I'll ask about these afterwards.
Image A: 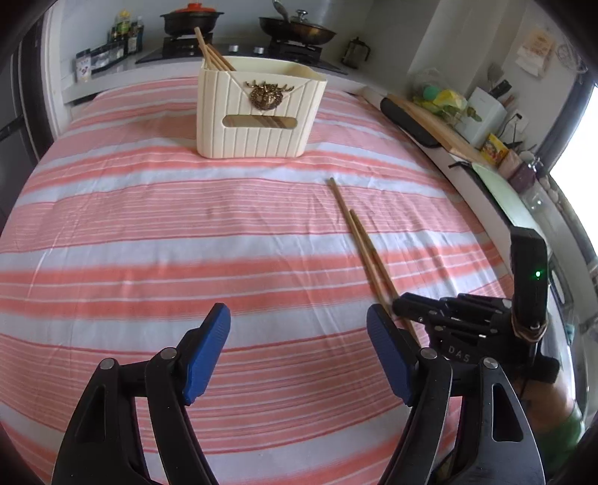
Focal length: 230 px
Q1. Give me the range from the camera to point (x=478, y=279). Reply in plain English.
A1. As far as I can tell, point (x=478, y=279) is 0.285 m from the camera.

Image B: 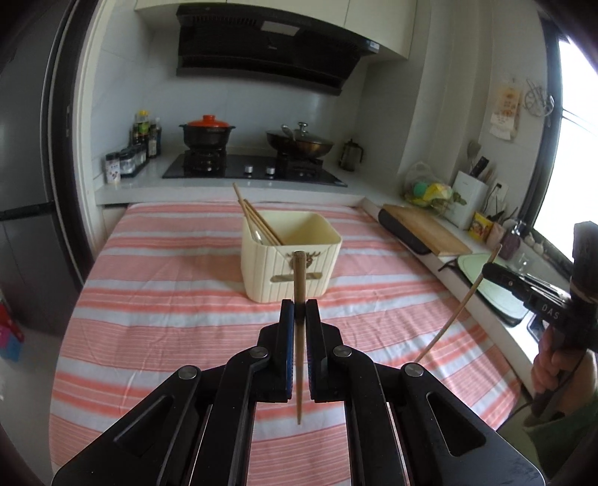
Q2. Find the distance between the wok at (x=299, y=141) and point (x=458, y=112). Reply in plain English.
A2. The segment joining the wok at (x=299, y=141) and point (x=458, y=112) has a length of 0.799 m.

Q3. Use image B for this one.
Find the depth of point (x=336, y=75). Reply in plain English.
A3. The depth of point (x=336, y=75) is 0.959 m.

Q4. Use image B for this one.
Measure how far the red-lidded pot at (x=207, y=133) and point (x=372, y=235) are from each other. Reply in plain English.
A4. As the crow flies, the red-lidded pot at (x=207, y=133) to point (x=372, y=235) is 0.738 m.

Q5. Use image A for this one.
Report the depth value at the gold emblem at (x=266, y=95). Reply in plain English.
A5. The range from the camera to the gold emblem at (x=266, y=95) is 0.226 m.

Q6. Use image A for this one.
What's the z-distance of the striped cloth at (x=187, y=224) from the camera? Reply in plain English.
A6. The distance from the camera to the striped cloth at (x=187, y=224) is 0.215 m.

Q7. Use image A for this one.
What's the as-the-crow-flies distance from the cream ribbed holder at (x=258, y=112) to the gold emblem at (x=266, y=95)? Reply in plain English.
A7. The real-world distance between the cream ribbed holder at (x=258, y=112) and the gold emblem at (x=266, y=95) is approximately 0.025 m.

